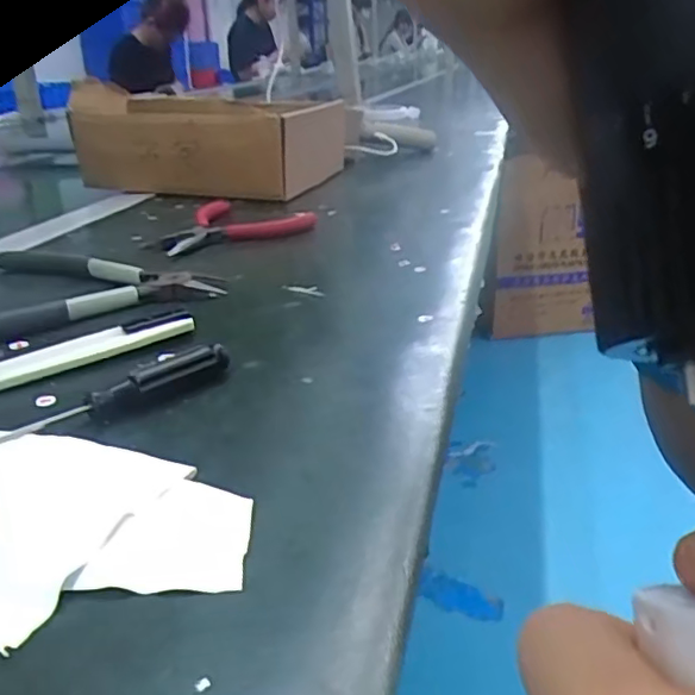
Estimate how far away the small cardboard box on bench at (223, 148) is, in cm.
67.9
